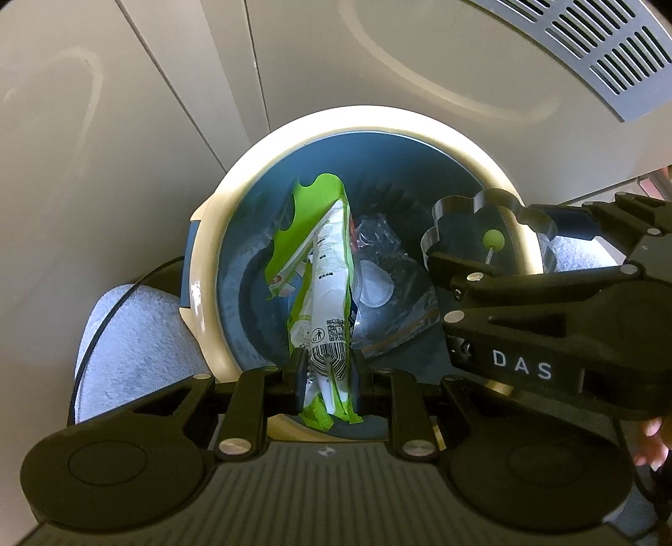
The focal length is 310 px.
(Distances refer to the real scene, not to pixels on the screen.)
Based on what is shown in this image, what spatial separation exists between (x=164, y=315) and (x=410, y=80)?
0.903 feet

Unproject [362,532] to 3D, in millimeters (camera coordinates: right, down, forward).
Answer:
(5, 40, 38)

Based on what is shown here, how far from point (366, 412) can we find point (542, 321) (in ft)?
0.212

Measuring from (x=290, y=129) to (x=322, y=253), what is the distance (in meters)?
0.112

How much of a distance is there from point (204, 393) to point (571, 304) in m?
0.112

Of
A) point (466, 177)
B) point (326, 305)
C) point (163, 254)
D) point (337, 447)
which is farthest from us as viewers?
point (163, 254)

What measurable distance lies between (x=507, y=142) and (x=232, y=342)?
299 millimetres

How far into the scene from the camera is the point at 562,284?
84 mm

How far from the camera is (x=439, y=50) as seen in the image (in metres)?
0.171

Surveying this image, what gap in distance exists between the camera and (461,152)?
0.239 m

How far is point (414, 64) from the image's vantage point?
0.197m

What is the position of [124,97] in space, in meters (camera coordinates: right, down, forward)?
(-0.150, -0.134, 0.160)

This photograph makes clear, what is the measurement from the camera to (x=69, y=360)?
200 mm

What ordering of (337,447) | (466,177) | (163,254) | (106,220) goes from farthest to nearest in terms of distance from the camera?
(163,254) → (466,177) → (106,220) → (337,447)

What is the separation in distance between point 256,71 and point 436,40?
0.188 metres

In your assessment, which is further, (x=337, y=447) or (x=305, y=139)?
(x=305, y=139)

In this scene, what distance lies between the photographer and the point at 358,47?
0.198 m

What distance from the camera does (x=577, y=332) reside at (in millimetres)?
63

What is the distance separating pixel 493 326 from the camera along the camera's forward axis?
84mm

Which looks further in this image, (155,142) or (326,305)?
(155,142)

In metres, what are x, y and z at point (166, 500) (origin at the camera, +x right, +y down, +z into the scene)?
(-0.029, 0.038, 0.040)

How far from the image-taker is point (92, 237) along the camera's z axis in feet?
0.644

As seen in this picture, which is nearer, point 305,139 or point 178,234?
point 305,139
